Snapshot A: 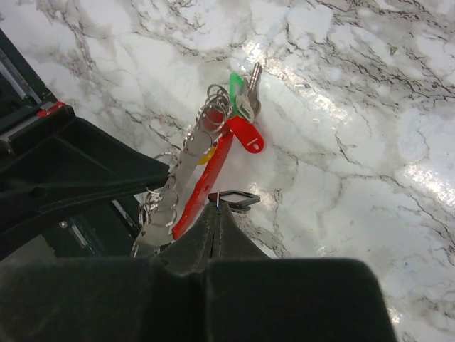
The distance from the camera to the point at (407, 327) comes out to 21.8 centimetres.
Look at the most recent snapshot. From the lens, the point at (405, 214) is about 21.7 centimetres away.
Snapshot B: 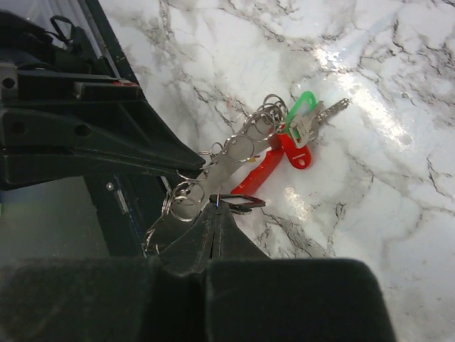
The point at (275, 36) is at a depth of 27.6 centimetres.
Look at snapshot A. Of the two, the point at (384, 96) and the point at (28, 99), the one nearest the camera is the point at (384, 96).
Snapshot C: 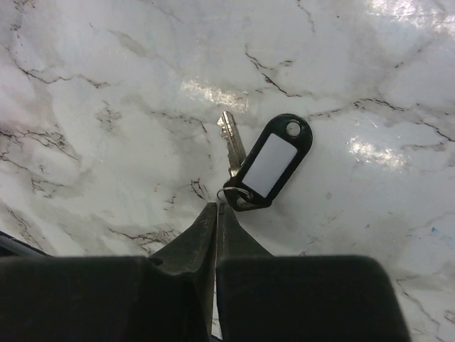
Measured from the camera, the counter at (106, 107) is 14.5 centimetres away.
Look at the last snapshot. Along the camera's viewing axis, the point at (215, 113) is 13.1 centimetres out.
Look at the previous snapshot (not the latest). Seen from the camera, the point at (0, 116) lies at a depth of 14.9 centimetres.
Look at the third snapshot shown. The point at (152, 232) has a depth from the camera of 17.9 centimetres.
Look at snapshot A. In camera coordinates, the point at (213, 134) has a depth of 21.0 centimetres.
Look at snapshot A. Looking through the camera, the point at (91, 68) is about 36.0 centimetres away.
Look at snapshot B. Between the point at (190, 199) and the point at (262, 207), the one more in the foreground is the point at (190, 199).
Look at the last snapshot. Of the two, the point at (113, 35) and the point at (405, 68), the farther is the point at (113, 35).
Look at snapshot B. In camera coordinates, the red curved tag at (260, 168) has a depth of 24.5 centimetres.
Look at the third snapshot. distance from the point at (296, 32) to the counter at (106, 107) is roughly 10.0 centimetres
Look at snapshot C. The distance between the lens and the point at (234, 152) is 13.7 centimetres.
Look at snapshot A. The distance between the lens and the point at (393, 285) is 22.1 centimetres.
